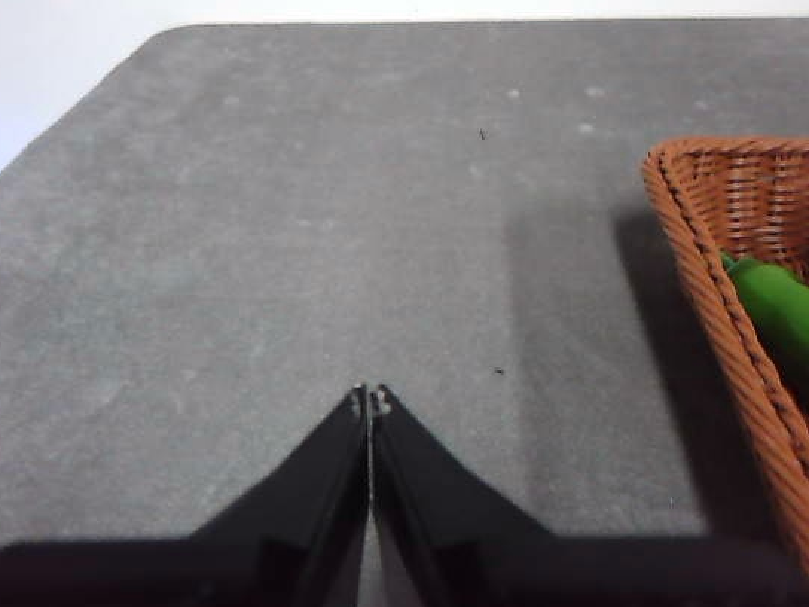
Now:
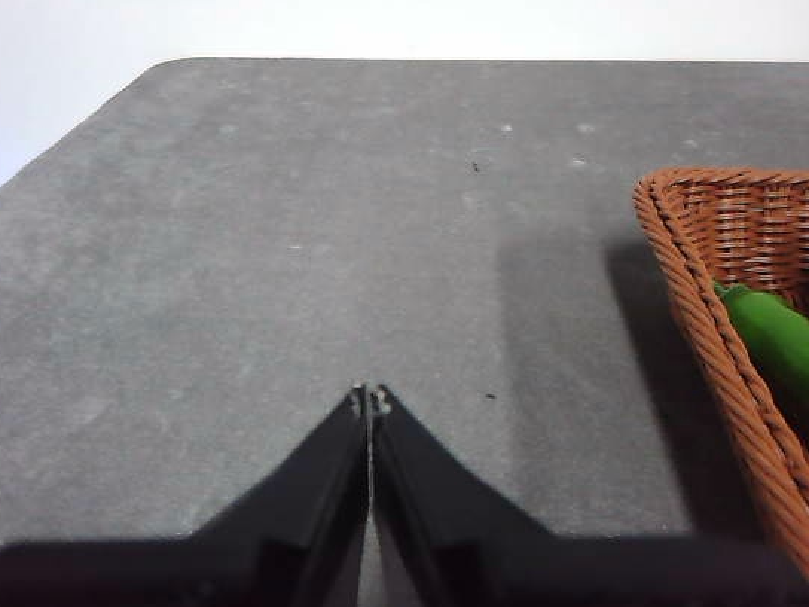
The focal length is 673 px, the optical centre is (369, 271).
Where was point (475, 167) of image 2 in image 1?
[482, 135]
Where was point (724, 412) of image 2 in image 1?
[732, 391]
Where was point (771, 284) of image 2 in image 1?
[780, 253]
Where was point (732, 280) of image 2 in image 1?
[741, 250]
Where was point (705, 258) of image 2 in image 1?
[714, 228]
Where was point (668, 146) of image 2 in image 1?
[678, 109]
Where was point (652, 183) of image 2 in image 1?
[661, 155]
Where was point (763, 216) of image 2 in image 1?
[774, 185]
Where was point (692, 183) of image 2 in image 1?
[702, 153]
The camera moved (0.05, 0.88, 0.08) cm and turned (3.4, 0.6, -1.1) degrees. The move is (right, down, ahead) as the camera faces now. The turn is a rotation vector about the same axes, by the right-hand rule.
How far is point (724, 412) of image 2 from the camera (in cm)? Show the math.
Match in image 1: (732, 391)
Lens distortion: small
Corrected for the turn = (732, 391) rotated by (-3.4, -0.6, 1.1) degrees = (725, 439)
Disparity in y = 439 - 412 = 27 px
Pixels from centre = 439 - 271 = 168 px
Depth = (focal length × move down - pixels from centre × move ahead) / disparity = (673 × 0.88 - 168 × 0.08) / 27 = (592.24 - 13.44) / 27 = 578.8 / 27 = 21.4 cm
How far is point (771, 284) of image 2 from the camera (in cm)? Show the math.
Match in image 1: (780, 253)
Lens distortion: small
Corrected for the turn = (780, 253) rotated by (-3.4, -0.6, 1.1) degrees = (770, 301)
Disparity in y = 301 - 284 = 17 px
Pixels from centre = 301 - 271 = 30 px
Depth = (focal length × move down - pixels from centre × move ahead) / disparity = (673 × 0.88 - 30 × 0.08) / 17 = (592.24 - 2.4) / 17 = 589.84 / 17 = 34.7 cm
